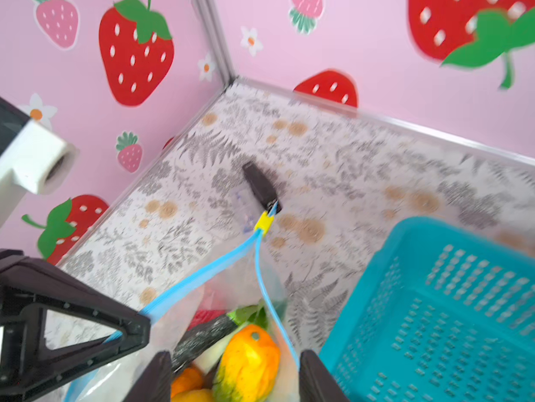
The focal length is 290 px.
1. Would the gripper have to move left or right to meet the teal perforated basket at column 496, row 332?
Right.
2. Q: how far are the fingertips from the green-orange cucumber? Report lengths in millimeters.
Around 261 millimetres.
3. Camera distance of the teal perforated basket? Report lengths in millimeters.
Around 336 millimetres.
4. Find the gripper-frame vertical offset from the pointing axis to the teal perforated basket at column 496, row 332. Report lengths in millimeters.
Down 189 millimetres.
